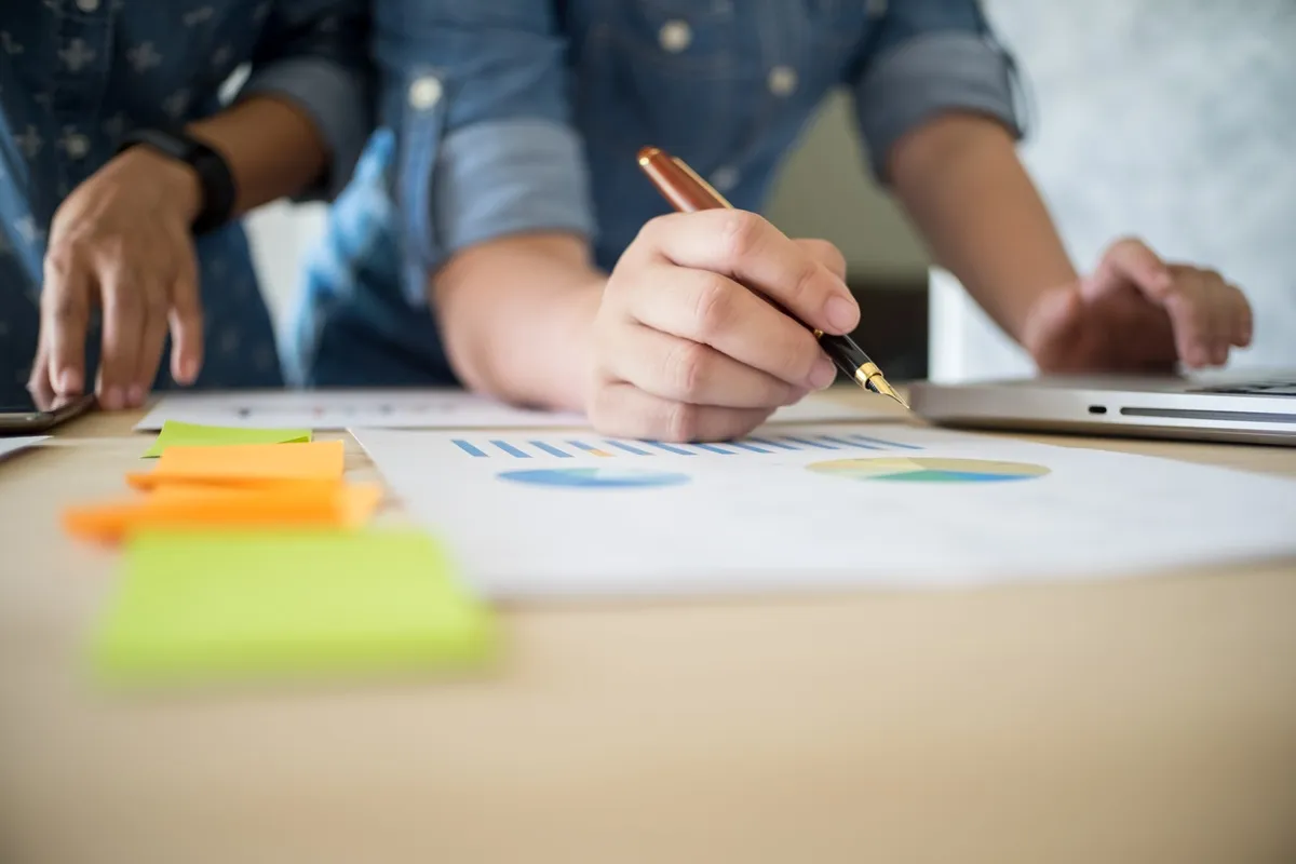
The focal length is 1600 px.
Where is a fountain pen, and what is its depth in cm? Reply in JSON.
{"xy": [709, 199], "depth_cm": 59.2}
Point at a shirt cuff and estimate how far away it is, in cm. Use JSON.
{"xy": [933, 89], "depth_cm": 93.1}
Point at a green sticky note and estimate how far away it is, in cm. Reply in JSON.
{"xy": [285, 608], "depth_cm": 32.0}
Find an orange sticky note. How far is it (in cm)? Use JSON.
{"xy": [227, 508], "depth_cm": 38.0}
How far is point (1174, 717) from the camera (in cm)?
31.8
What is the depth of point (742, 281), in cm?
54.0
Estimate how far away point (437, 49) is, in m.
0.796
